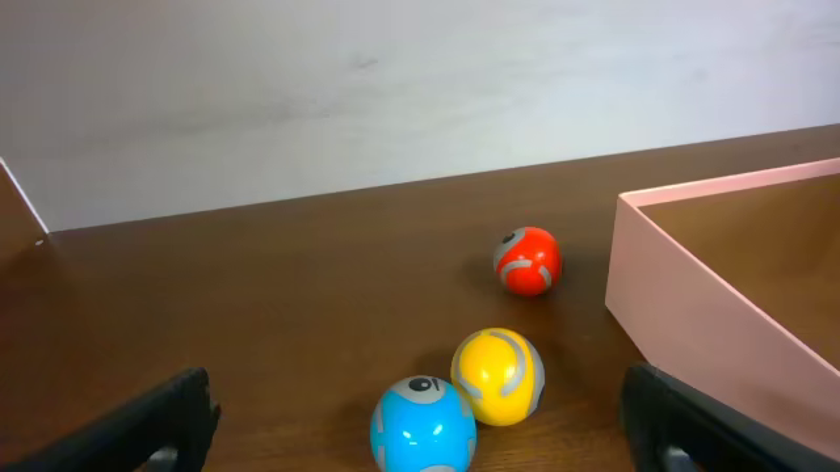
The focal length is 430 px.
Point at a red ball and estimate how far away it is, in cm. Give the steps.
Position in the image: (526, 260)
Opposite edges: (501, 278), (557, 243)
Size in the image = sqrt((557 - 501)^2 + (278 - 243)^2) = 66 px
True size: about 5.5 cm
Depth = focal length * true size / size in the image = 430 * 5.5 / 66 = 35.8 cm
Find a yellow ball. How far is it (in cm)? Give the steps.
Position in the image: (496, 362)
Opposite edges: (472, 334), (527, 416)
Size in the image = sqrt((527 - 472)^2 + (416 - 334)^2) = 99 px
True size: about 5.7 cm
Depth = focal length * true size / size in the image = 430 * 5.7 / 99 = 24.8 cm
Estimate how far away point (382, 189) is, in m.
0.617
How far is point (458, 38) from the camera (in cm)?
53.8
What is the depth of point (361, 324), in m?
0.375
